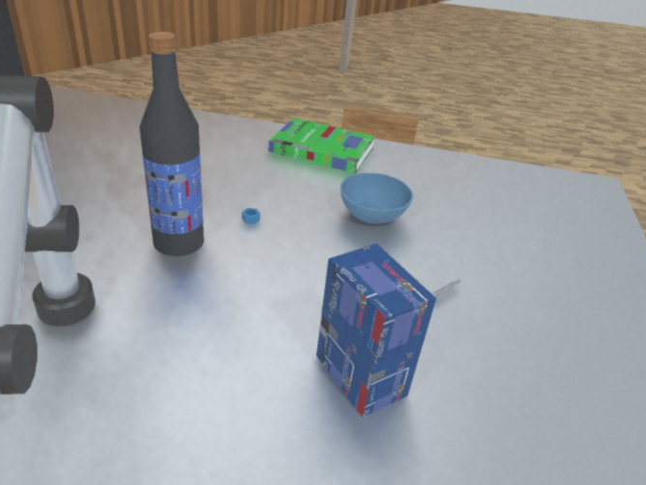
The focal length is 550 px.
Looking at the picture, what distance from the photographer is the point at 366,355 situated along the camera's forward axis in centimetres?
55.0

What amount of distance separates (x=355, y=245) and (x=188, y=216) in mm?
256

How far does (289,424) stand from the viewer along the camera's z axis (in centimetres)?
57.6

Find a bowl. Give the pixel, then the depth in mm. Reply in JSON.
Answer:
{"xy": [375, 196], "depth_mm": 940}

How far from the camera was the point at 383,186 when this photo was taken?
93.8 cm

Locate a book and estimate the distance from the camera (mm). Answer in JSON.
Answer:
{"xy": [322, 144], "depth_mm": 1054}

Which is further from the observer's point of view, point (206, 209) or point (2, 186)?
point (206, 209)

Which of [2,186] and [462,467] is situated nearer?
[2,186]

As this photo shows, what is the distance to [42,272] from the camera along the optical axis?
61.6 cm

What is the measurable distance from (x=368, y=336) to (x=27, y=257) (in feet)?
1.68

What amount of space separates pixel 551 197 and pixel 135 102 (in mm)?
881

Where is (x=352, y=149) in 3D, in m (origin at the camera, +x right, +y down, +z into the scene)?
(0.055, -0.177, 1.048)

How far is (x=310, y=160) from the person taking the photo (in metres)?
1.04

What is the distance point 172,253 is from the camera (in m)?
0.78

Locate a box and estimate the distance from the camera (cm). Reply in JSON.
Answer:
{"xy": [372, 326], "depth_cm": 52.6}

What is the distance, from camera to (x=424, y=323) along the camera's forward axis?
0.55 meters

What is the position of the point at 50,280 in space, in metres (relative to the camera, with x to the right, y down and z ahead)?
(-0.320, 0.045, 0.622)

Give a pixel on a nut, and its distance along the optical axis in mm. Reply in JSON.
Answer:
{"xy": [251, 216], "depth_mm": 856}

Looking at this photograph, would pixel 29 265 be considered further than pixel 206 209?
No

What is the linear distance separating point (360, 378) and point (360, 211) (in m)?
0.34

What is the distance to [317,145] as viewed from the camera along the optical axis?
3.442ft
